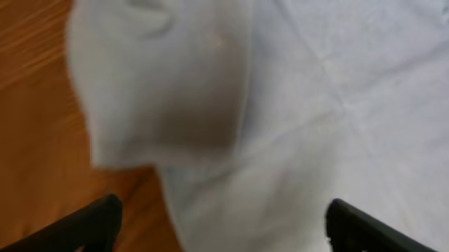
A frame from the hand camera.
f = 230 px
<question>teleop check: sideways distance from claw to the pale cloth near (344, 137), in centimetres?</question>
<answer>My estimate is 7.7 centimetres right.</answer>
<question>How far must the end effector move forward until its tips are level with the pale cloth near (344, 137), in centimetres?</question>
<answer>5.7 centimetres.</answer>
